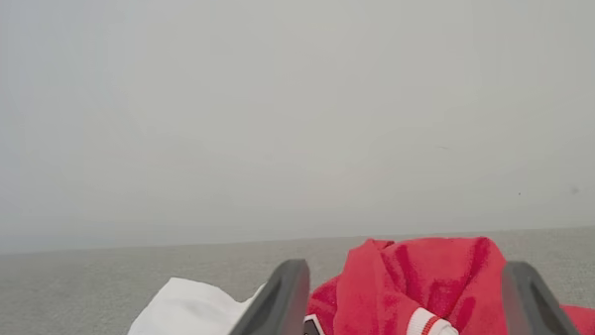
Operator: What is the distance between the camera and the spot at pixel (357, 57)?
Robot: 20.8 inches
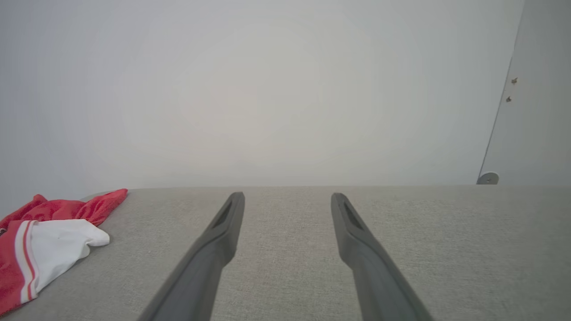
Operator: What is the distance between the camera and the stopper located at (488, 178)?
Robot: 20.1 inches
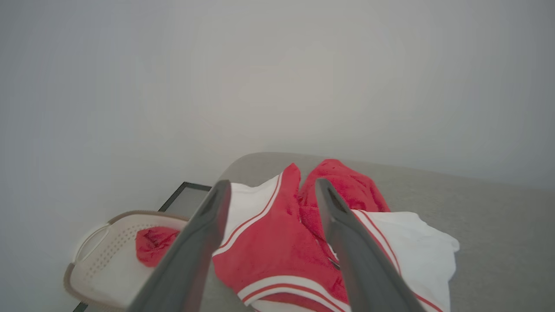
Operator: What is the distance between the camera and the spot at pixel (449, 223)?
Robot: 12.2 inches
